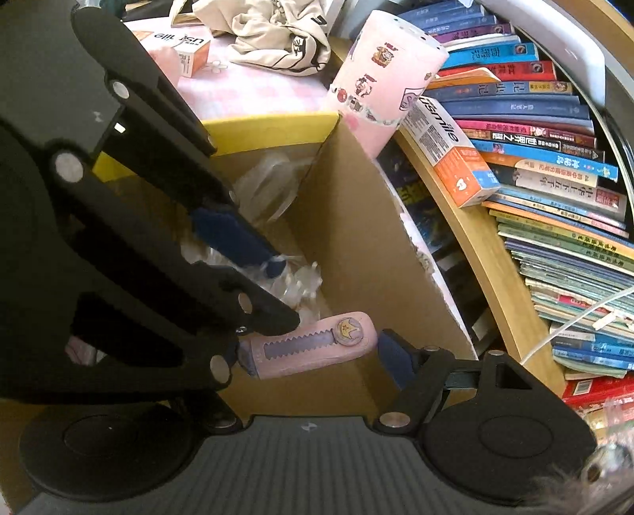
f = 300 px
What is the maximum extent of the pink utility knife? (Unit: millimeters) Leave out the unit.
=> 68
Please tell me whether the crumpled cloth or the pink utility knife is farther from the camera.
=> crumpled cloth
